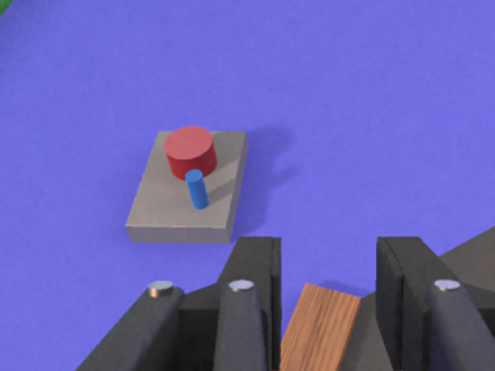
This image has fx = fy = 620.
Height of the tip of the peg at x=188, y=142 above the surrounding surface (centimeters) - 1.9 cm
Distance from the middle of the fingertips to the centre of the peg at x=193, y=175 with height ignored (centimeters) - 16.6 cm
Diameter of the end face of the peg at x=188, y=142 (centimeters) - 3.0 cm
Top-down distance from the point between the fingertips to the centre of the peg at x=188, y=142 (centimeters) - 20.0 cm
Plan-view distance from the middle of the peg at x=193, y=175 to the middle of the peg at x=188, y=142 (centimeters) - 3.5 cm
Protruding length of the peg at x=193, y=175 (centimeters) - 2.4 cm
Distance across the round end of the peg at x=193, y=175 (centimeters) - 1.0 cm
